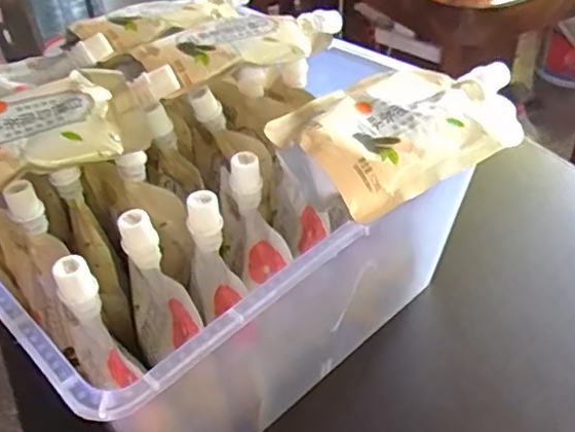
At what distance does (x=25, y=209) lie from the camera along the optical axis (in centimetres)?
32.2

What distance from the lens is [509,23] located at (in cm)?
105.9

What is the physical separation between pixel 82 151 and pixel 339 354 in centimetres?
20.6

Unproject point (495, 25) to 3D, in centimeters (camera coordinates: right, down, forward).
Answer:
(34.8, -31.9, 105.9)

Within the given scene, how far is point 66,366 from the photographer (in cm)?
24.0

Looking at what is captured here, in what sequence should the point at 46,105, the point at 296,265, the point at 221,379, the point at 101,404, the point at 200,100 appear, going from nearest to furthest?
the point at 101,404 → the point at 296,265 → the point at 221,379 → the point at 46,105 → the point at 200,100

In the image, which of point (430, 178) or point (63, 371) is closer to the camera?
point (63, 371)

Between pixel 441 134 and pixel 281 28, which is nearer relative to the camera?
pixel 441 134

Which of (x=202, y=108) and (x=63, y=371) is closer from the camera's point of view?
(x=63, y=371)

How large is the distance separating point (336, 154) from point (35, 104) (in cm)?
17.4

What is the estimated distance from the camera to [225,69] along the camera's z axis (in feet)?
1.278

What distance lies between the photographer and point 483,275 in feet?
1.438

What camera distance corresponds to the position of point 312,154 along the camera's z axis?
317 millimetres

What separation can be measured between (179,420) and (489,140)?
220mm

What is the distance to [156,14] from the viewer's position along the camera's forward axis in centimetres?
45.5

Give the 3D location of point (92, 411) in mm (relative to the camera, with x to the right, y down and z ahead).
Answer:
(-74, 74, 225)

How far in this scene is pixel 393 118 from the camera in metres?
0.337

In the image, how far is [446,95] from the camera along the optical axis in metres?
0.364

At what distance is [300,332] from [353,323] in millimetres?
59

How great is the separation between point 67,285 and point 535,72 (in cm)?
232.3

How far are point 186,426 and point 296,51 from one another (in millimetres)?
248

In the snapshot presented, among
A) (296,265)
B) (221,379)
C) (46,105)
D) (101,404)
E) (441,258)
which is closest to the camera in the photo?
(101,404)

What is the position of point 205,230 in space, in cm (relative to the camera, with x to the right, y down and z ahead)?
(-4.2, 0.8, 30.9)
